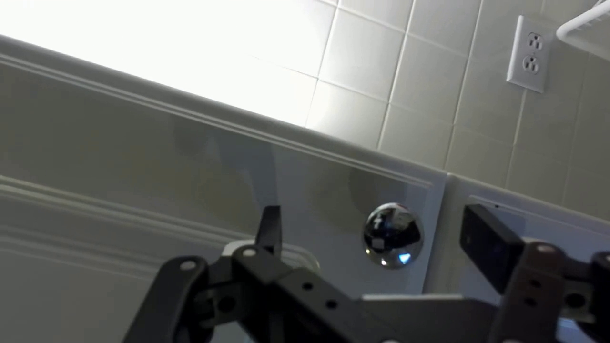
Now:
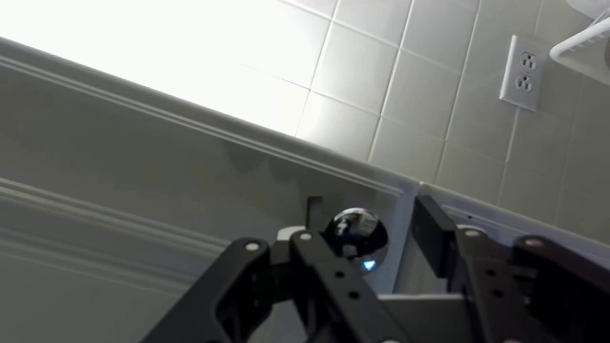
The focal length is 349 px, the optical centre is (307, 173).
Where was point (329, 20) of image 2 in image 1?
[334, 6]
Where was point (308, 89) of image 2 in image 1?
[316, 78]
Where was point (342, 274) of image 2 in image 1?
on the gripper
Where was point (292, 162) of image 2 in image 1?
[325, 159]
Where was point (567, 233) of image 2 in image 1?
[590, 218]
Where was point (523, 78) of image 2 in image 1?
[530, 59]
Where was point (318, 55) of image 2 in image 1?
[325, 43]
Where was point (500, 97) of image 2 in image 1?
[507, 79]
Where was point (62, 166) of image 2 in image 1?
[102, 173]
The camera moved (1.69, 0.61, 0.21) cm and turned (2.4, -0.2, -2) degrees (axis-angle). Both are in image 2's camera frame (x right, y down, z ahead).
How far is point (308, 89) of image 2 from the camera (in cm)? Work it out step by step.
In image 1: (316, 78)
Lens distortion: small
Without the rotation = (316, 78) rotated by (-2.4, 0.2, 2) degrees = (320, 94)
Parallax in x = 320 - 308 = 12 px
Pixels from centre = 320 - 307 = 13 px
Depth = (focal length * move right - pixels from centre * move ahead) / parallax = (349 * 1.69 - 13 * 0.21) / 12 = (589.81 - 2.73) / 12 = 587.08 / 12 = 48.9 cm
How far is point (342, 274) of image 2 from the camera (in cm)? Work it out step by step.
In image 1: it moves with the camera, so can't triangulate
Depth by eye ~ 9.6 cm
